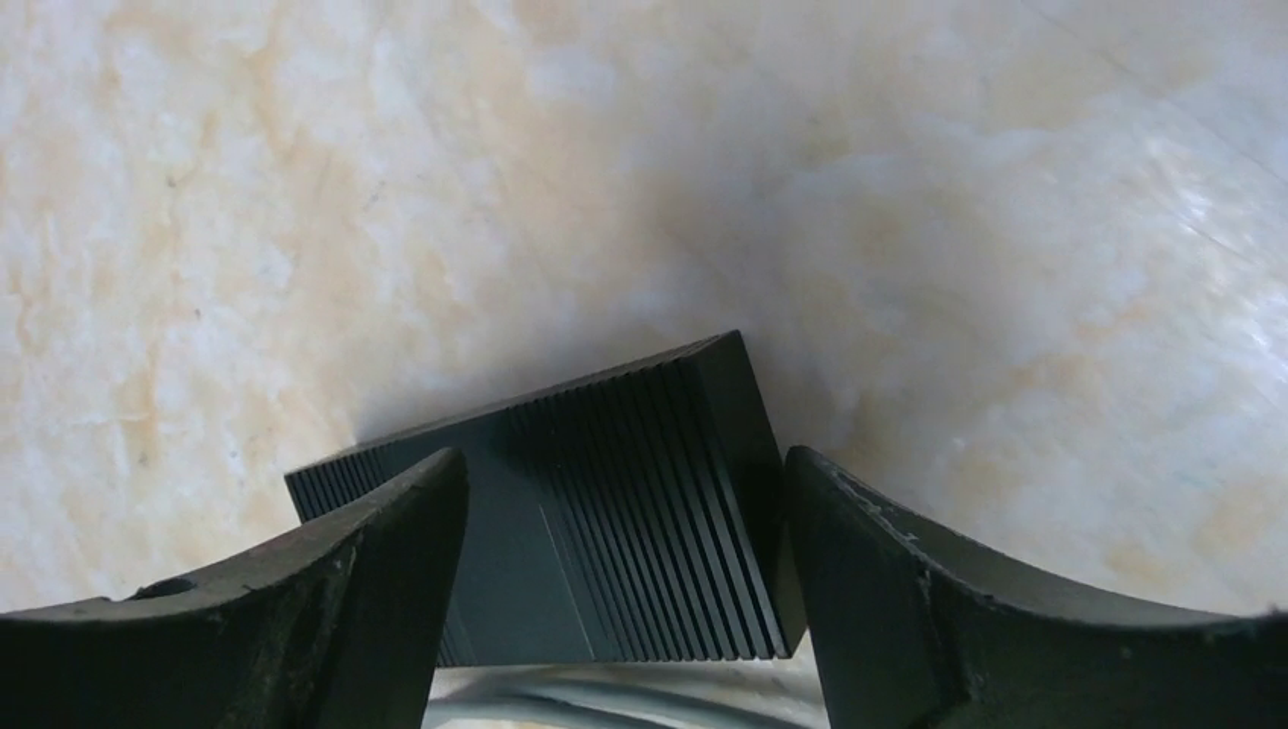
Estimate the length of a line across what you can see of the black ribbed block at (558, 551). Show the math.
Real size ≈ 6.4 cm
Endpoints: (512, 401), (592, 661)
Size in the image = √((592 - 512)² + (661 - 401)²) = 272 px
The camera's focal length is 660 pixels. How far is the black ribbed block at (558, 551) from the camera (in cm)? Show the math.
Distance = focal length · real size / size in the image = 660 · 6.4 / 272 = 15.5 cm
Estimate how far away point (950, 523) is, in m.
0.139
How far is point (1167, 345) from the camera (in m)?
0.116
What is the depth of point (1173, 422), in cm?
11.8
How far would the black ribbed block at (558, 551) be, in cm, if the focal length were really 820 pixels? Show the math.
Distance = focal length · real size / size in the image = 820 · 6.4 / 272 = 19.3 cm
